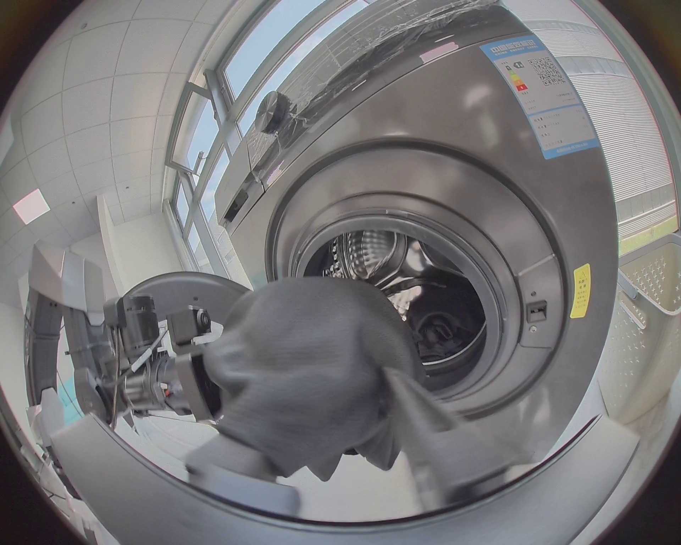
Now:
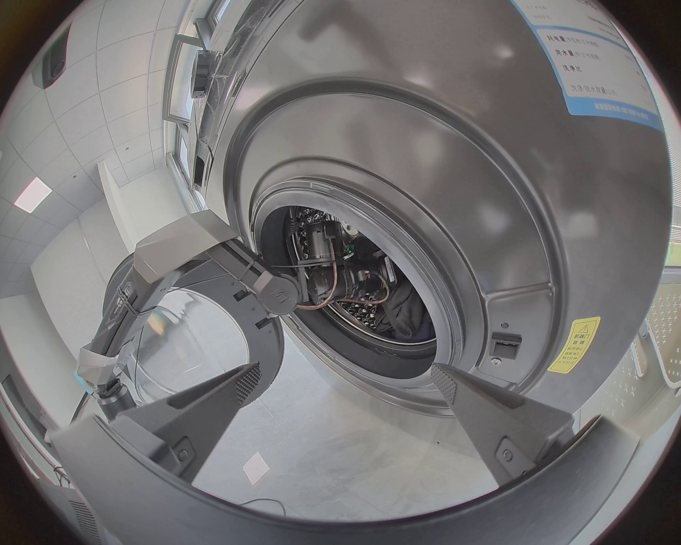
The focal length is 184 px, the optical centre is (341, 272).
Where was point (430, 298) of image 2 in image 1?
[480, 287]
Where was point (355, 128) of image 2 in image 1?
[428, 173]
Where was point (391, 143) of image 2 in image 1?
[452, 183]
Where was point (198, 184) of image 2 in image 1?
[228, 220]
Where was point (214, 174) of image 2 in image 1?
[260, 206]
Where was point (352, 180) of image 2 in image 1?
[421, 208]
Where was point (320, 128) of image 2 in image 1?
[398, 171]
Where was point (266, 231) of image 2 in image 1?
[312, 261]
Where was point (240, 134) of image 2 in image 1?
[311, 170]
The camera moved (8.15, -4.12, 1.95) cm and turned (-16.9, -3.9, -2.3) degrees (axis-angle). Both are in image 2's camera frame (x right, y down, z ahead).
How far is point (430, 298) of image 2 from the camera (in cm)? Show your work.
Match in image 1: (480, 287)
Lens distortion: too large to triangulate
Depth by eye ≈ 12.0 cm
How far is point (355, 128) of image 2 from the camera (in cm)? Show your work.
Match in image 1: (428, 173)
Lens distortion: too large to triangulate
Depth by eye ≈ 8.6 cm
